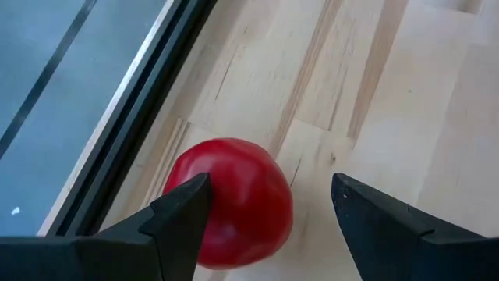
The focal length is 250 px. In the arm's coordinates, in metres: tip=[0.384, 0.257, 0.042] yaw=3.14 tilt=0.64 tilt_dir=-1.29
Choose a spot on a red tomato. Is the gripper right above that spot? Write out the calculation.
Red tomato: at (250, 221)
Where the gripper would land: (275, 187)
Offset right in the image ≈ -0.011 m
Offset up in the image ≈ -0.015 m
Image right, in the arm's axes = (cos(yaw), sin(yaw)) = (cos(3.14), sin(3.14)) = (-1.000, 0.002)
Image up, in the arm's axes = (-sin(yaw), cos(yaw)) = (-0.002, -1.000)
Move = offset right × image right + offset up × image up = -0.011 × (-1.000, 0.002) + (-0.015) × (-0.002, -1.000) = (0.011, 0.015) m
Target = tip + move = (0.384, 0.257) + (0.011, 0.015) = (0.395, 0.272) m
Length of the move = √(0.011² + 0.015²) = 0.019 m
Lined up (within 0.02 m)? 0.019 < 0.02, so yes
